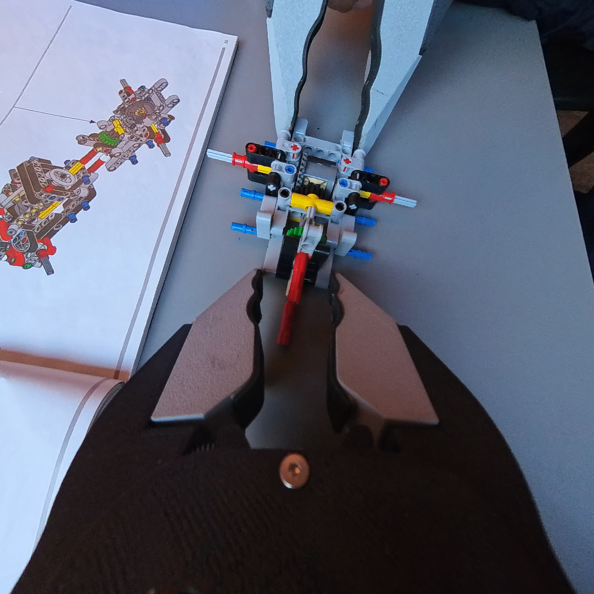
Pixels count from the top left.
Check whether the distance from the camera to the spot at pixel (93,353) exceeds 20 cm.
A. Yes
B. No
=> B. No
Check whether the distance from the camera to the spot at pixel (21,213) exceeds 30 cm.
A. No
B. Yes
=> A. No
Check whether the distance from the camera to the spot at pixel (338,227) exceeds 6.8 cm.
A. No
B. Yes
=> B. Yes
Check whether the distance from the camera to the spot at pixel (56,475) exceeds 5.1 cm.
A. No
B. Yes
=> B. Yes
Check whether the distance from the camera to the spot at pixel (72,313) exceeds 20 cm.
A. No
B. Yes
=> A. No
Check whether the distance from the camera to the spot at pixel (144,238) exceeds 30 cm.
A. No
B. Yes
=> A. No
